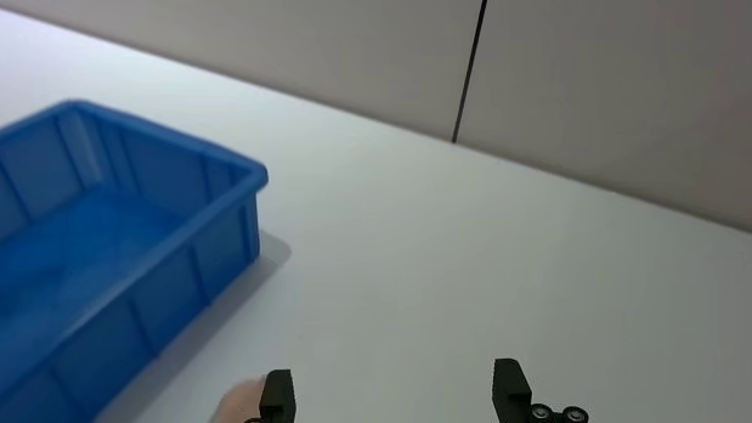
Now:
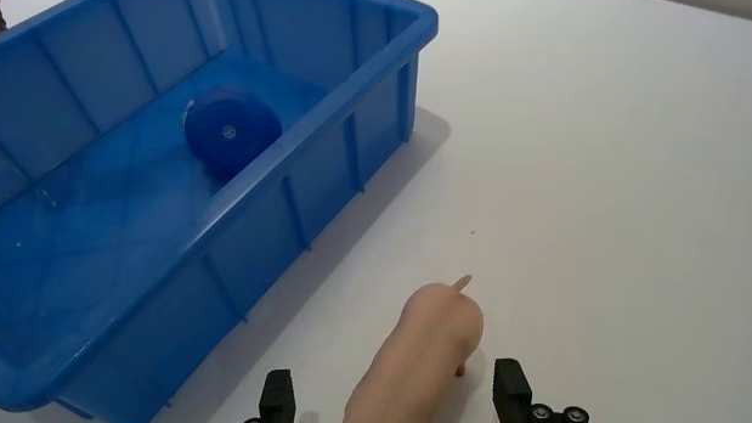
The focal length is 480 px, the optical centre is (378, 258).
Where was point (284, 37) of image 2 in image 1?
[151, 176]
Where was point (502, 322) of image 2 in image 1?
[315, 409]
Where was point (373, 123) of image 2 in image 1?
[216, 252]
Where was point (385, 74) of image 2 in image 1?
[220, 218]
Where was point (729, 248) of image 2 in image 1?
[493, 340]
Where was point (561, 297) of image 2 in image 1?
[364, 386]
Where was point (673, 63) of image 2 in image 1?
[467, 198]
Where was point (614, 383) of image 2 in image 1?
out of view
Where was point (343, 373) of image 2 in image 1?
out of view
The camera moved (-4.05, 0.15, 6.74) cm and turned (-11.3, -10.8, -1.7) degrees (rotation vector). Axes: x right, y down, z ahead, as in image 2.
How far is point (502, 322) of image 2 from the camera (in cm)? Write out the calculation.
Match in image 1: (315, 409)
Lens distortion: small
With the camera's turn undone = (315, 409) rotated by (11.3, 10.8, 1.7) degrees = (404, 308)
Shift in x = 404 − 502 = -98 px
Pixels from centre = 404 − 378 = 26 px
Depth = (focal length × move right − pixels from centre × move ahead) / shift = (480 × (-4.05) − 26 × 6.74) / (-98) = (-1944 − 175.24) / (-98) = -2119.24 / (-98) = 21.6 cm
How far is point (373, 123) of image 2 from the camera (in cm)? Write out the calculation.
Match in image 1: (216, 252)
Lens distortion: small
With the camera's turn undone = (216, 252) rotated by (11.3, 10.8, 1.7) degrees = (311, 155)
Shift in x = 311 − 373 = -62 px
Pixels from centre = 311 − 378 = -67 px
Depth = (focal length × move right − pixels from centre × move ahead) / shift = (480 × (-4.05) − (-67) × 6.74) / (-62) = (-1944 − (-451.58)) / (-62) = -1492.42 / (-62) = 24.1 cm
